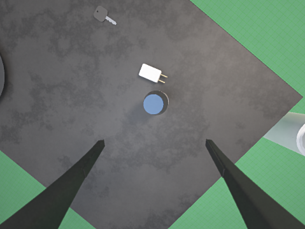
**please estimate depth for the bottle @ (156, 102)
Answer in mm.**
approximately 222 mm

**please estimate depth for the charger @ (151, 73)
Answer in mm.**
approximately 319 mm

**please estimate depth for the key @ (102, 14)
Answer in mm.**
approximately 330 mm

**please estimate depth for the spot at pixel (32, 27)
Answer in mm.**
approximately 356 mm

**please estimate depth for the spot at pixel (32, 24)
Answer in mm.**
approximately 355 mm

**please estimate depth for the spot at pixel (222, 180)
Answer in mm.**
approximately 1152 mm

